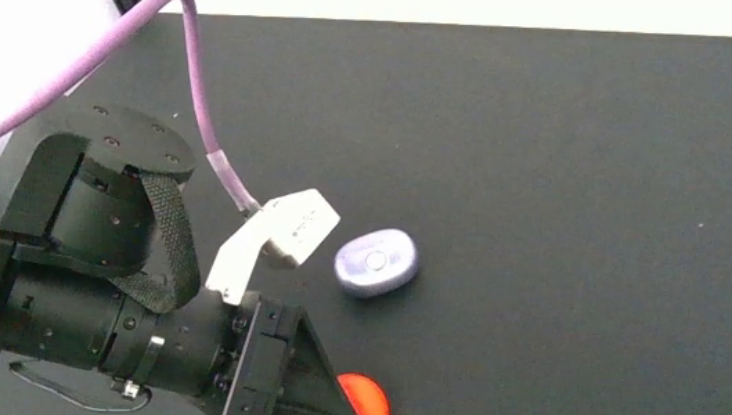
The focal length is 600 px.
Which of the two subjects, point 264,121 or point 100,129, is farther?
point 264,121

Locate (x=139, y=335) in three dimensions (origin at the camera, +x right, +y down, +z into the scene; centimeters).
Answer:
(-9.7, 5.5, 25.0)

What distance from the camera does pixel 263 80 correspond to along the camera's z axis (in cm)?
66.3

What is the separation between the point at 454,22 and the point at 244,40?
0.839 feet

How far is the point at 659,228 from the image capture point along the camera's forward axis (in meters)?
0.429

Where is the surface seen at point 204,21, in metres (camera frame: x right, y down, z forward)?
(-0.216, -0.247, 0.791)

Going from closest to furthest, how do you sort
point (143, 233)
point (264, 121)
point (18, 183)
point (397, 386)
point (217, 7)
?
1. point (18, 183)
2. point (143, 233)
3. point (397, 386)
4. point (264, 121)
5. point (217, 7)

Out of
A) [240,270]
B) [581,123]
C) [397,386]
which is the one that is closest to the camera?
[240,270]

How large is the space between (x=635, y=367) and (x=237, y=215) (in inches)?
13.08

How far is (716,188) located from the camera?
0.442 meters

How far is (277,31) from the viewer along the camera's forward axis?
2.387 ft

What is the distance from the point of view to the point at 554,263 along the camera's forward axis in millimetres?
427

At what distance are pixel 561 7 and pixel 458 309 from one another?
0.342m

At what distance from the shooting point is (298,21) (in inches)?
28.93

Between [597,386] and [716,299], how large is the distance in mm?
98

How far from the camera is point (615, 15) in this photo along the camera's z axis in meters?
0.581

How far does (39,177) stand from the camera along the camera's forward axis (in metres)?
0.204

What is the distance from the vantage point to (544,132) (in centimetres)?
51.6

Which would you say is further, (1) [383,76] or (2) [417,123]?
(1) [383,76]

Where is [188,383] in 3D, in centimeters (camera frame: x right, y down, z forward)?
(-8.1, 8.1, 26.7)

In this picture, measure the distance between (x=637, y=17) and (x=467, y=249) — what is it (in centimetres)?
30.0

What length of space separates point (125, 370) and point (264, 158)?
0.341 meters
